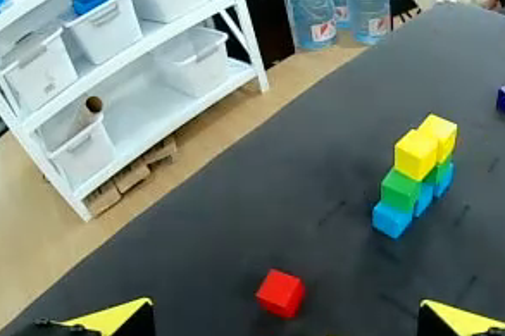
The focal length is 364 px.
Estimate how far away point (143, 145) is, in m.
1.532
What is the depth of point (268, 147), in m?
0.481
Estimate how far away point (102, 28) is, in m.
1.184
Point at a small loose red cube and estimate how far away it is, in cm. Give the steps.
Pixel: (279, 292)
Opposite edges: (271, 312), (290, 274)
Apparent span = sqrt((290 - 271)**2 + (312 - 274)**2) = 42 px
Physical span ~ 3.7 cm
Distance from the camera = focal length * physical span / apparent span = 364 * 3.7 / 42 = 32.1 cm
